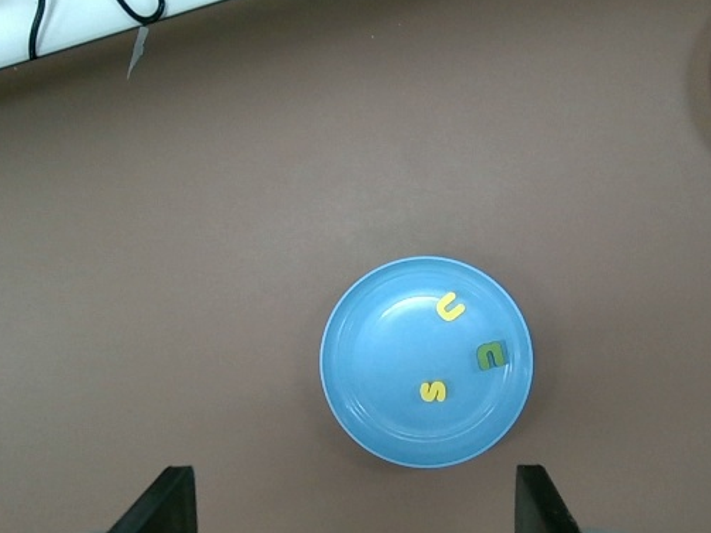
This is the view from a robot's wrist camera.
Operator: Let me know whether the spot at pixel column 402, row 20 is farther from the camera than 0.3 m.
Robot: yep
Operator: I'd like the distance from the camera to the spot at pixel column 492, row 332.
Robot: 0.52 m
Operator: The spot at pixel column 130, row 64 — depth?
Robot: 0.57 m
